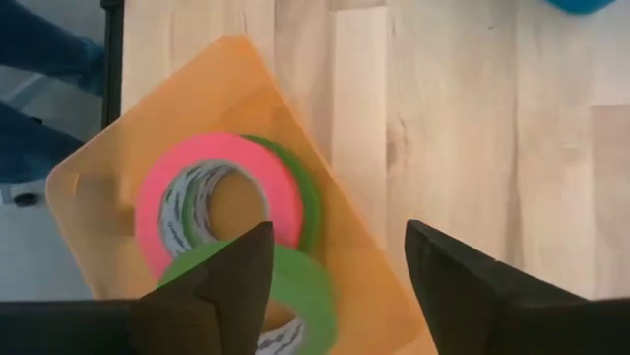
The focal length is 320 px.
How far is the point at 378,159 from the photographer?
0.803ft

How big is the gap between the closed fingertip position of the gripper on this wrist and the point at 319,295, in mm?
94

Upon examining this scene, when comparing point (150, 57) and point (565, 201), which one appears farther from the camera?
point (150, 57)

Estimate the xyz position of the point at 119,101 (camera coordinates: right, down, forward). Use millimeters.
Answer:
(-179, -72, 293)

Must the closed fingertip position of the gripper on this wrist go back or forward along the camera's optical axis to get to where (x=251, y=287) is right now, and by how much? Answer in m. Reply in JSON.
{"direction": "back", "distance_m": 0.033}

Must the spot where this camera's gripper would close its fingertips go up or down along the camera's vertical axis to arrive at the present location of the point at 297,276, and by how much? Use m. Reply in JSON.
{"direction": "down", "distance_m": 0.038}

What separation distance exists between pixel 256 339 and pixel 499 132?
22.2cm

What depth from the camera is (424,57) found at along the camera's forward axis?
241 mm

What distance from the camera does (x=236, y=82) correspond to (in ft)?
0.84

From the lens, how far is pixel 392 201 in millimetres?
241

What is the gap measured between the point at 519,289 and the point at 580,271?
21.5 cm

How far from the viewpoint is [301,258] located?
0.19 m

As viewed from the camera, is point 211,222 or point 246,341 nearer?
point 246,341

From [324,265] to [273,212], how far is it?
2.92 inches

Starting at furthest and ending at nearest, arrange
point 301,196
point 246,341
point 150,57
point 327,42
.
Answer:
point 150,57, point 327,42, point 301,196, point 246,341

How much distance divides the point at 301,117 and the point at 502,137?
150mm

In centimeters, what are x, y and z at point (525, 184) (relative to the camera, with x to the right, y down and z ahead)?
(15.1, 0.4, 22.4)

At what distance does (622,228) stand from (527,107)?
0.10 metres

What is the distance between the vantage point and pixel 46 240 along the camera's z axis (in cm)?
123.3

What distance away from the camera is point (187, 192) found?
0.791ft

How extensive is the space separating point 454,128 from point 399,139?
0.132ft

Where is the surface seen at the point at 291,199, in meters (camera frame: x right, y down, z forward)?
(-0.013, 0.013, 0.204)

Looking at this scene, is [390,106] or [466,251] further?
[390,106]

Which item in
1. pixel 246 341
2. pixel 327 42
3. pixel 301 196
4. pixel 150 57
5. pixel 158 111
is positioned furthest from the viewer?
pixel 150 57

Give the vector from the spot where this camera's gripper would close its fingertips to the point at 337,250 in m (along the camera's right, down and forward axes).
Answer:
(0.009, 0.038, 0.140)

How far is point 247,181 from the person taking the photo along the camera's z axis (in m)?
0.27

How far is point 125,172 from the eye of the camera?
28.3 cm
